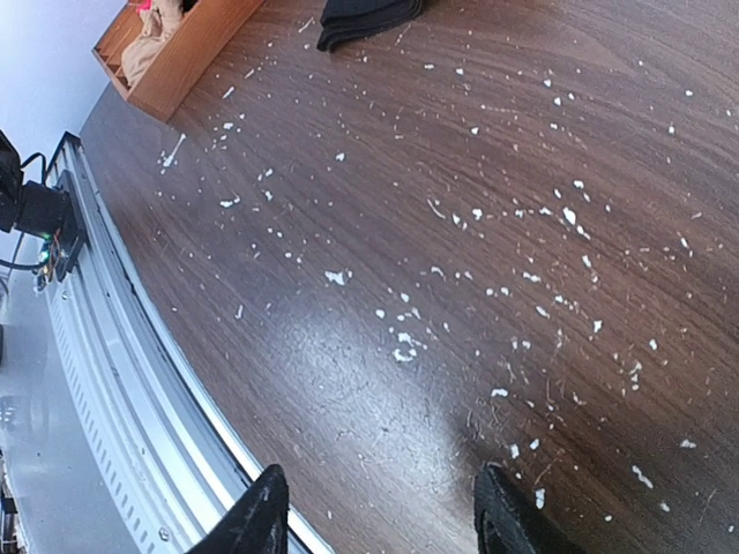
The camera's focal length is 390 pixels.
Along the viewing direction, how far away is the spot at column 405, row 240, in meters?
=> 0.176 m
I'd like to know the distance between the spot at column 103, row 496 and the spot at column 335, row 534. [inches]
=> 9.2 in
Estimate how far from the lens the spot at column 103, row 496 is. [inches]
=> 9.4 in
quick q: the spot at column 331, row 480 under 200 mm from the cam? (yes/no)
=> yes
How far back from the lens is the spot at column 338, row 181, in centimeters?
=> 20.1 cm
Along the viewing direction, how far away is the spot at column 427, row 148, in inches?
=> 7.2 in
